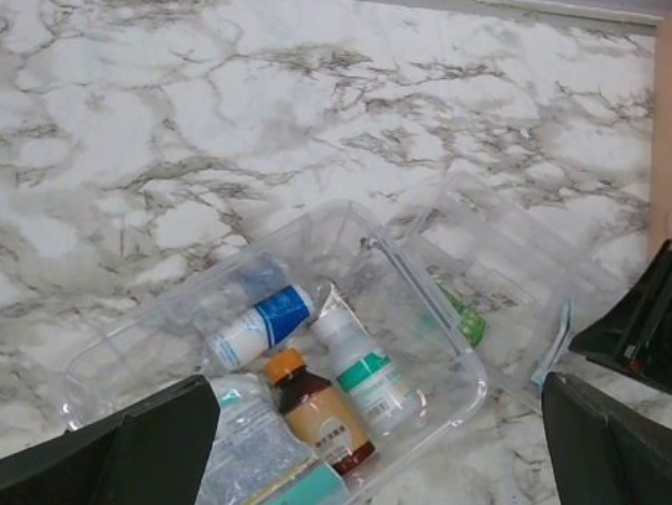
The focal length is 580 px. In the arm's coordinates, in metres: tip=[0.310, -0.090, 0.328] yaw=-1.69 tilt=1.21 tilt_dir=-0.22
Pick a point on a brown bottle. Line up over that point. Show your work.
Brown bottle: at (314, 408)
Where the gripper would land: (292, 463)
Error right in the picture: about 0.014 m
Error up in the picture: about 0.038 m
Picture right, in the arm's axes = (cos(yaw), sin(yaw)) = (cos(-1.69), sin(-1.69)) = (-0.119, -0.993)
Picture up, in the arm's axes = (-sin(yaw), cos(yaw)) = (0.993, -0.119)
Move = error right * picture right + error up * picture up = 0.014 * (-0.119, -0.993) + 0.038 * (0.993, -0.119) = (0.036, -0.018) m
Goal = tip + move = (0.310, -0.090) + (0.036, -0.018) = (0.346, -0.108) m
Length of the move = sqrt(0.036^2 + (-0.018)^2) = 0.040 m
Lined up to begin with (within 0.02 m)? 0.040 >= 0.02, so no
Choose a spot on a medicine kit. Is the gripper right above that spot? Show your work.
Medicine kit: at (347, 342)
Where the gripper would land: (292, 463)
Error right in the picture: about 0.037 m
Error up in the picture: about 0.089 m
Picture right, in the arm's axes = (cos(yaw), sin(yaw)) = (cos(-1.69), sin(-1.69)) = (-0.119, -0.993)
Picture up, in the arm's axes = (-sin(yaw), cos(yaw)) = (0.993, -0.119)
Move = error right * picture right + error up * picture up = 0.037 * (-0.119, -0.993) + 0.089 * (0.993, -0.119) = (0.084, -0.047) m
Goal = tip + move = (0.310, -0.090) + (0.084, -0.047) = (0.394, -0.137) m
Length of the move = sqrt(0.084^2 + (-0.047)^2) = 0.096 m
Lined up (within 0.02 m)? 0.096 >= 0.02, so no
